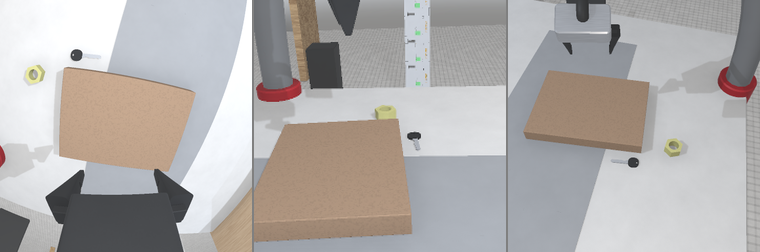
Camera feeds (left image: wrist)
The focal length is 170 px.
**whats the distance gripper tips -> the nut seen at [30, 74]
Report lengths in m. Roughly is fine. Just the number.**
0.26

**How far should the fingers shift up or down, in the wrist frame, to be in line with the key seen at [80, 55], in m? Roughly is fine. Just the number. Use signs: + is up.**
+0.09

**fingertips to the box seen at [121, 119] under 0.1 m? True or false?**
false

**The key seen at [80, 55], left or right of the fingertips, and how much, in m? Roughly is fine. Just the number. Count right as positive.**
-0.07

